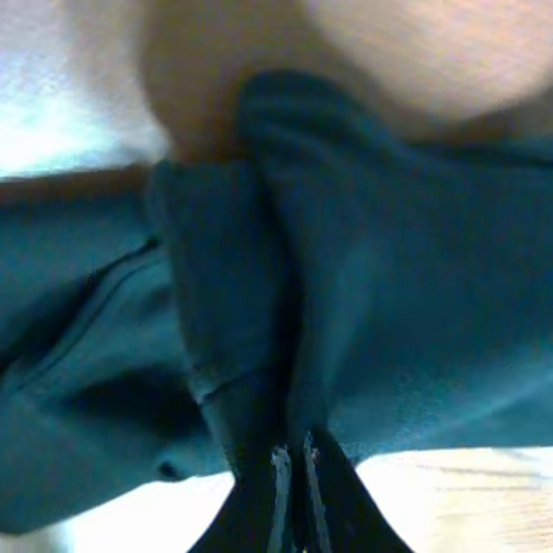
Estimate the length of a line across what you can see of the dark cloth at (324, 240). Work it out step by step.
Real size: about 14.2 cm
Edge pixels: (303, 76), (353, 458)
Apparent size = sqrt((353 - 303)^2 + (458 - 76)^2) = 385 px
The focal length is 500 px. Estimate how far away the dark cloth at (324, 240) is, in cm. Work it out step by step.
Depth = focal length * real size / apparent size = 500 * 14.2 / 385 = 18.4 cm
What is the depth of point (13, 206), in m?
0.159
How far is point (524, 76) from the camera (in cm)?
20.4
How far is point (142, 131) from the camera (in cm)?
16.7
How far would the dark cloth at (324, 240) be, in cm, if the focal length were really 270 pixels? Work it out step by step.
Depth = focal length * real size / apparent size = 270 * 14.2 / 385 = 10.0 cm
